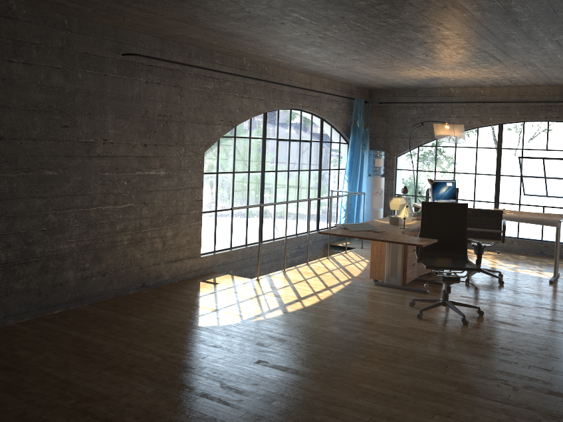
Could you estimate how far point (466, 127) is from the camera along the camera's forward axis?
9.17m

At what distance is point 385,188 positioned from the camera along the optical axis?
32.8 ft

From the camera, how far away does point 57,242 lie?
5.00 meters

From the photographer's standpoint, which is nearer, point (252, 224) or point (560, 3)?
point (560, 3)

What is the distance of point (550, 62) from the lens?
627 centimetres

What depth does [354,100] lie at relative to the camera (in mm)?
9282

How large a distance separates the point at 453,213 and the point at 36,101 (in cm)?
383

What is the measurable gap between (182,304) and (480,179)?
1963cm

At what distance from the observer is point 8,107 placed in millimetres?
4485

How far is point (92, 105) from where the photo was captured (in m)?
5.14

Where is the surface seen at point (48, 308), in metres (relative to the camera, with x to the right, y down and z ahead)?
(-1.95, 0.81, 5.01)

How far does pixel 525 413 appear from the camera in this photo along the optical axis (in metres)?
3.48

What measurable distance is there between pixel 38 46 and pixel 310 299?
333cm

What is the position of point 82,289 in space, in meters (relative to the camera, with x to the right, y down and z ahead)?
(-1.76, 0.69, 5.28)

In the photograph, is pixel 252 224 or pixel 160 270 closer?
pixel 160 270

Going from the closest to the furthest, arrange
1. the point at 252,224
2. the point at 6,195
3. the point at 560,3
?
the point at 560,3, the point at 6,195, the point at 252,224

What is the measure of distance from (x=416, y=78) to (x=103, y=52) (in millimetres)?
4602

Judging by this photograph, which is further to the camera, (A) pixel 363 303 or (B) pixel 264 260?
(B) pixel 264 260

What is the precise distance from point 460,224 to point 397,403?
250 centimetres

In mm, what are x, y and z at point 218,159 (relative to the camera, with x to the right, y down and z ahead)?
(-733, -596, 6794)

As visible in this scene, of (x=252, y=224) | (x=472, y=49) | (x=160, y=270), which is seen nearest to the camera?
(x=472, y=49)

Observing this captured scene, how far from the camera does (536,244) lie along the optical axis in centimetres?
877

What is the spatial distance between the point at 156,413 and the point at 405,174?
24.2 metres
